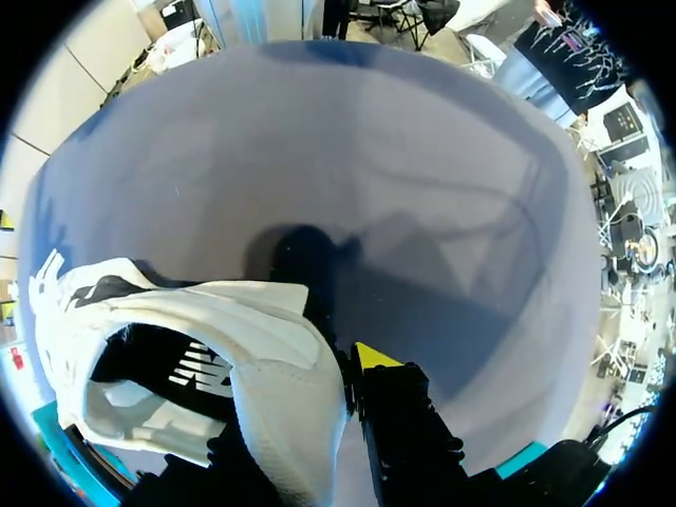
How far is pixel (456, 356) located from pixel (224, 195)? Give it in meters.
0.246
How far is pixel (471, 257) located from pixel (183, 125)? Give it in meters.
0.316
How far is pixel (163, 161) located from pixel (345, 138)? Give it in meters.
0.182
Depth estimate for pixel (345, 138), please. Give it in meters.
0.174
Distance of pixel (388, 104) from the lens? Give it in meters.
0.182
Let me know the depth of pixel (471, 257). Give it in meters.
0.177
